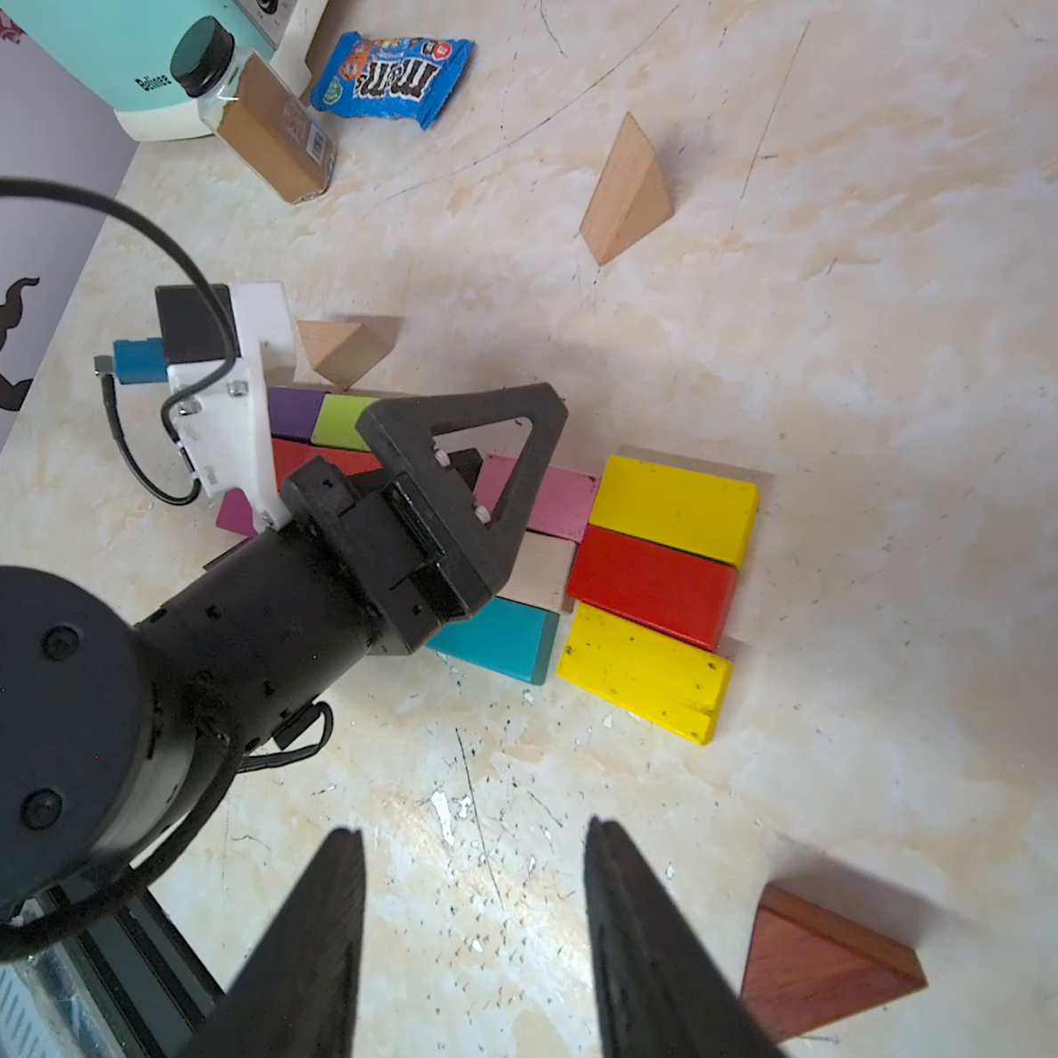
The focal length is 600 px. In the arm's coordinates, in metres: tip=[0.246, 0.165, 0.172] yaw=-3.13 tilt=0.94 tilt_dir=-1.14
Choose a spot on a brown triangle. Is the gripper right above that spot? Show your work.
Brown triangle: at (828, 969)
Where the gripper would land: (684, 805)
Gap right in the picture ≈ 0.042 m
Gap up in the picture ≈ -0.037 m
Picture right, in the arm's axes = (cos(yaw), sin(yaw)) = (cos(-3.13), sin(-3.13)) = (-1.000, -0.012)
Picture up, in the arm's axes = (-sin(yaw), cos(yaw)) = (0.012, -1.000)
Move = gap right × picture right + gap up × picture up = 0.042 × (-1.000, -0.012) + (-0.037) × (0.012, -1.000) = (-0.042, 0.036) m
Target = tip + move = (0.246, 0.165) + (-0.042, 0.036) = (0.204, 0.201) m
Distance to move = √((-0.042)² + 0.036²) = 0.055 m
Lined up (within 0.02 m)? 0.055 ≥ 0.02, so no
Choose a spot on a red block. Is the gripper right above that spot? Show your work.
Red block: at (644, 582)
Where the gripper would land: (684, 805)
Gap right in the picture ≈ -0.003 m
Gap up in the picture ≈ 0.078 m
Picture right, in the arm's axes = (cos(yaw), sin(yaw)) = (cos(-3.13), sin(-3.13)) = (-1.000, -0.012)
Picture up, in the arm's axes = (-sin(yaw), cos(yaw)) = (0.012, -1.000)
Move = gap right × picture right + gap up × picture up = -0.003 × (-1.000, -0.012) + 0.078 × (0.012, -1.000) = (0.004, -0.078) m
Target = tip + move = (0.246, 0.165) + (0.004, -0.078) = (0.250, 0.087) m
Distance to move = √(0.004² + (-0.078)²) = 0.078 m
Lined up (within 0.02 m)? 0.078 ≥ 0.02, so no
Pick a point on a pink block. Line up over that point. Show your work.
Pink block: at (566, 488)
Where the gripper would land: (684, 805)
Gap right in the picture ≈ -0.033 m
Gap up in the picture ≈ 0.121 m
Picture right, in the arm's axes = (cos(yaw), sin(yaw)) = (cos(-3.13), sin(-3.13)) = (-1.000, -0.012)
Picture up, in the arm's axes = (-sin(yaw), cos(yaw)) = (0.012, -1.000)
Move = gap right × picture right + gap up × picture up = -0.033 × (-1.000, -0.012) + 0.121 × (0.012, -1.000) = (0.034, -0.121) m
Target = tip + move = (0.246, 0.165) + (0.034, -0.121) = (0.280, 0.044) m
Distance to move = √(0.034² + (-0.121)²) = 0.126 m
Lined up already (within 0.02 m)? 0.126 ≥ 0.02, so no
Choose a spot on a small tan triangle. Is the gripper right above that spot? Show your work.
Small tan triangle: at (340, 344)
Where the gripper would land: (684, 805)
Gap right in the picture ≈ -0.157 m
Gap up in the picture ≈ 0.224 m
Picture right, in the arm's axes = (cos(yaw), sin(yaw)) = (cos(-3.13), sin(-3.13)) = (-1.000, -0.012)
Picture up, in the arm's axes = (-sin(yaw), cos(yaw)) = (0.012, -1.000)
Move = gap right × picture right + gap up × picture up = -0.157 × (-1.000, -0.012) + 0.224 × (0.012, -1.000) = (0.160, -0.222) m
Target = tip + move = (0.246, 0.165) + (0.160, -0.222) = (0.406, -0.057) m
Distance to move = √(0.160² + (-0.222)²) = 0.274 m
Lined up (within 0.02 m)? 0.274 ≥ 0.02, so no
